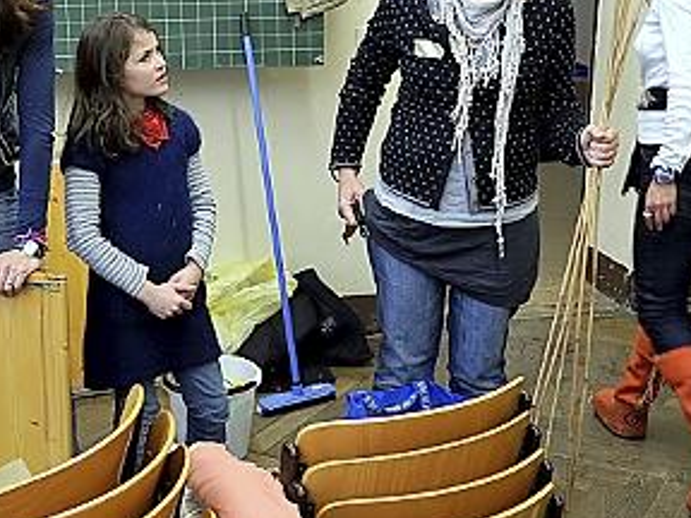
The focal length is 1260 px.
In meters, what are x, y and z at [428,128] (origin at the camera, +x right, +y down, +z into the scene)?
(0.17, -0.28, 2.70)

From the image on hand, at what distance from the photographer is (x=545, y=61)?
266 centimetres

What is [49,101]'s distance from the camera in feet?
9.17

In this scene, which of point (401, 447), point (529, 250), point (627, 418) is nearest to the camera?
point (401, 447)

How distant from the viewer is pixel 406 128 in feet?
8.98

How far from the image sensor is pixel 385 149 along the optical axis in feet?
9.28

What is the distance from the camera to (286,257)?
452 centimetres

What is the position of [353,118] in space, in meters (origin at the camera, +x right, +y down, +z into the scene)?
(0.01, -0.32, 2.89)

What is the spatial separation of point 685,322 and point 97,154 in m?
1.61

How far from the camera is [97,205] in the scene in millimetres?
2819

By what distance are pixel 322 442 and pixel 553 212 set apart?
188 inches

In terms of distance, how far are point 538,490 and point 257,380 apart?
1.80m

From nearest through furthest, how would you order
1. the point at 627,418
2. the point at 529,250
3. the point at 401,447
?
the point at 401,447 < the point at 529,250 < the point at 627,418

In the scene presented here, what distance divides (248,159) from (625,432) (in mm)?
1548

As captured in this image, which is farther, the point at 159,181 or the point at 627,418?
the point at 627,418

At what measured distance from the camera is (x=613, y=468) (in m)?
3.59

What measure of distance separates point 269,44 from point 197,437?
1569 millimetres

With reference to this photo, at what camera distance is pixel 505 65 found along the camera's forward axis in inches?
104

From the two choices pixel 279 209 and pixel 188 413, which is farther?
pixel 279 209

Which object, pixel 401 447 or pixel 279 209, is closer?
pixel 401 447

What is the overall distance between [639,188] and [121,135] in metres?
1.56

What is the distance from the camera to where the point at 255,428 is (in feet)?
12.5

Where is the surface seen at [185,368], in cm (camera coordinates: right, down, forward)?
(-38, 26, 298)
